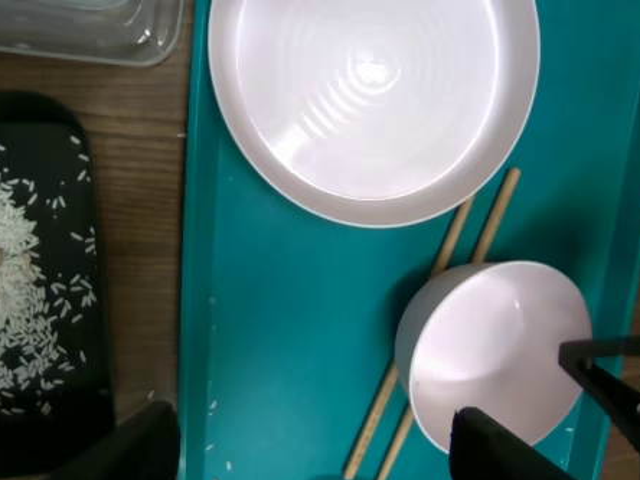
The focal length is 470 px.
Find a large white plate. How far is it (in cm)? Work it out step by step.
Pixel: (375, 88)
Edge pixels: (222, 113), (528, 113)
Size in the image = 528 - 222 = 306 px
Physical size ≈ 17.5 cm
Depth = focal length · physical size / size in the image = 470 · 17.5 / 306 = 26.9 cm
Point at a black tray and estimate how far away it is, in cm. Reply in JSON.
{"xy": [22, 444], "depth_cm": 26.0}
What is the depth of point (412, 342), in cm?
26.2
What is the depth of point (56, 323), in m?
0.259
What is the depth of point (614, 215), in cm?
32.3
